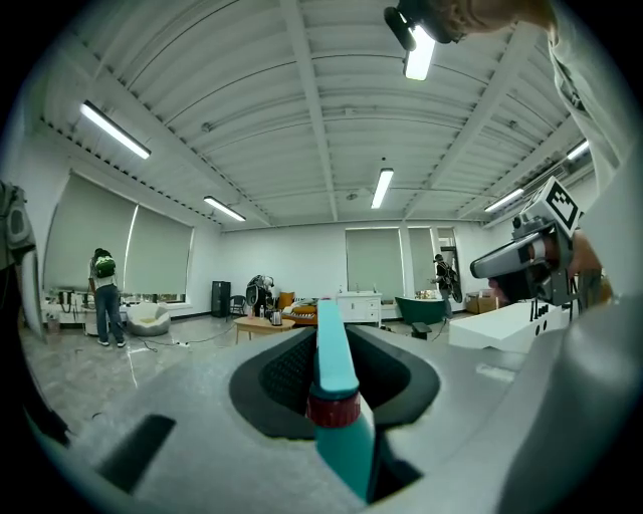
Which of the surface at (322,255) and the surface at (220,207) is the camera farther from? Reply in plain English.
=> Between the surface at (322,255) and the surface at (220,207), the one lying at greater depth is the surface at (322,255).
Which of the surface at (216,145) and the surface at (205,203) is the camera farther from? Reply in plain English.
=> Between the surface at (216,145) and the surface at (205,203), the one lying at greater depth is the surface at (205,203).
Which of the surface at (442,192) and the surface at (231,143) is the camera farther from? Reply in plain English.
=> Between the surface at (442,192) and the surface at (231,143), the one lying at greater depth is the surface at (442,192).
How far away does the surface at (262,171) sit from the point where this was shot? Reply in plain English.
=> Looking through the camera, the surface at (262,171) is about 7.5 ft away.
